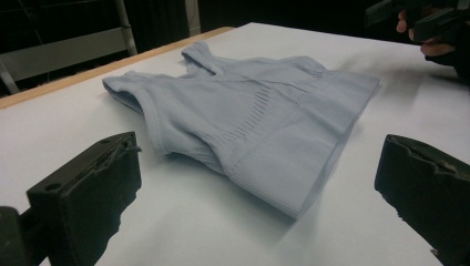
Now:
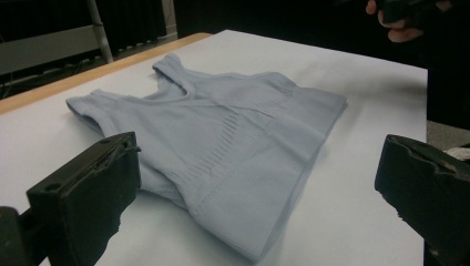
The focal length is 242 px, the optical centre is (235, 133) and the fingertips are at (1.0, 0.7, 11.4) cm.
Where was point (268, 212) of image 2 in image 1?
[304, 175]
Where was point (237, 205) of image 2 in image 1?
[273, 167]
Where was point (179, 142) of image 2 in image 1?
[211, 112]
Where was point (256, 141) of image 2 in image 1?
[289, 113]
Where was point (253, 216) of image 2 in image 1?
[289, 177]
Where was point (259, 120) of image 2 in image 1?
[292, 93]
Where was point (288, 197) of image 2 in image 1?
[323, 166]
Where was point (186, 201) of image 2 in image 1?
[222, 161]
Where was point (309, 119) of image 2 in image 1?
[342, 97]
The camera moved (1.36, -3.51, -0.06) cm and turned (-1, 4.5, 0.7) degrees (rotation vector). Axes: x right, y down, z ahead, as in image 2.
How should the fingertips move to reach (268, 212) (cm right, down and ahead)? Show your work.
In image 1: (304, 175)
Lens distortion: small
Corrected for the turn = (304, 175) rotated by (1, -4.5, -0.7) degrees = (284, 169)
Shift in y = 169 − 212 = -43 px
Pixels from centre = 169 − 133 = 36 px
Depth = (focal length × move down − pixels from centre × move ahead) / shift = (242 × (-3.51) − 36 × (-0.06)) / (-43) = (-849.42 − (-2.16)) / (-43) = -847.26 / (-43) = 19.7 cm
Right of the camera = (x − centre x) × depth / focal length = (268 − 235) × 19.7 / 242 = 2.7 cm
Down from the camera = (y − centre y) × depth / focal length = (212 − 133) × 19.7 / 242 = 6.4 cm
Offset = (right, down, depth) − fingertips = (2.7, 6.4, 19.7) − (1.0, 0.7, 11.4) = (1.7, 5.7, 8.3) cm
Would closing now pinch that exact spot? no
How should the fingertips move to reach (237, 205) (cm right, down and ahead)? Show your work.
In image 1: (273, 167)
Lens distortion: small
Corrected for the turn = (273, 167) rotated by (1, -4.5, -0.7) degrees = (254, 162)
Shift in y = 162 − 205 = -43 px
Pixels from centre = 162 − 133 = 29 px
Depth = (focal length × move down − pixels from centre × move ahead) / shift = (242 × (-3.51) − 29 × (-0.06)) / (-43) = (-849.42 − (-1.74)) / (-43) = -847.68 / (-43) = 19.7 cm
Right of the camera = (x − centre x) × depth / focal length = (237 − 235) × 19.7 / 242 = 0.2 cm
Down from the camera = (y − centre y) × depth / focal length = (205 − 133) × 19.7 / 242 = 5.9 cm
Offset = (right, down, depth) − fingertips = (0.2, 5.9, 19.7) − (1.0, 0.7, 11.4) = (-0.8, 5.2, 8.3) cm
Would closing now pinch that exact spot? no
